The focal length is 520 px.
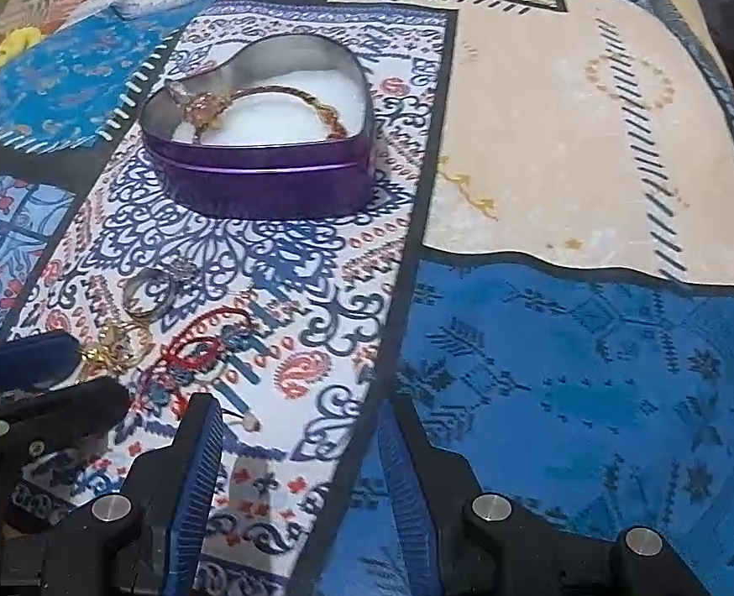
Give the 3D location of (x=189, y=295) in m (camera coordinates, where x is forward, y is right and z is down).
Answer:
(0.181, -0.064, -0.001)

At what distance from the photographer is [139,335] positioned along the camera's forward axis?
0.174 meters

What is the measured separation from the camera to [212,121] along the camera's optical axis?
0.676 feet

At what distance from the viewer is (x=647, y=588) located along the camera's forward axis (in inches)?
2.37

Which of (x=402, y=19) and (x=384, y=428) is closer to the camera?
(x=384, y=428)

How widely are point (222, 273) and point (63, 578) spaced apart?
0.139 metres

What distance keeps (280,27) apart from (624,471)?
29.6cm

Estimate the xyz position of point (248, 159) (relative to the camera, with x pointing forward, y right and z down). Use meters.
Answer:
(0.179, -0.042, -0.050)

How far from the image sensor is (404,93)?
0.249 metres

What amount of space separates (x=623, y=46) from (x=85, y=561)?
14.00 inches

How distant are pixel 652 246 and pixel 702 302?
0.032m

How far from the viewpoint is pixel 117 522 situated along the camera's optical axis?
69 mm

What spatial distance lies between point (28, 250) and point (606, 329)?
0.830 ft

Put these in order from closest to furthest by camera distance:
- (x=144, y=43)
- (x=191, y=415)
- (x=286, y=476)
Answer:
(x=191, y=415) < (x=286, y=476) < (x=144, y=43)

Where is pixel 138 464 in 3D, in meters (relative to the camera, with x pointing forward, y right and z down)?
(0.087, -0.042, 0.032)

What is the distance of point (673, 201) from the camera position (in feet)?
0.652

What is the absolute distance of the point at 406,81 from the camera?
0.837 feet

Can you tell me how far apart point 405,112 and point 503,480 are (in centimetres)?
18.2

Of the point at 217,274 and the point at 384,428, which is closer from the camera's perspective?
the point at 384,428

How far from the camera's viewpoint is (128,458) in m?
0.142

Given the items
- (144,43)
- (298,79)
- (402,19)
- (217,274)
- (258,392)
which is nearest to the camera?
(258,392)

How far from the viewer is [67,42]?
326 millimetres

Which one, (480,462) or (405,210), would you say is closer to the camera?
(480,462)
